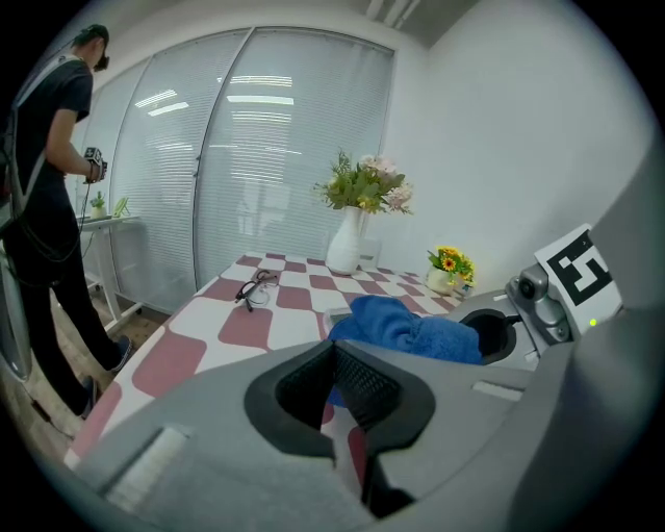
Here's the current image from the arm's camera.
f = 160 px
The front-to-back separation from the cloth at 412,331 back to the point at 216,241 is 74.5 centimeters.
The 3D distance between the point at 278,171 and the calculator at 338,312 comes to 90.1 centimeters.
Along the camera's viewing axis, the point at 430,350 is 8.4 centimeters out.
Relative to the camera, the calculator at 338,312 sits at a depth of 22.1 centimeters.
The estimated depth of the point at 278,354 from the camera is 8.2 centimeters.
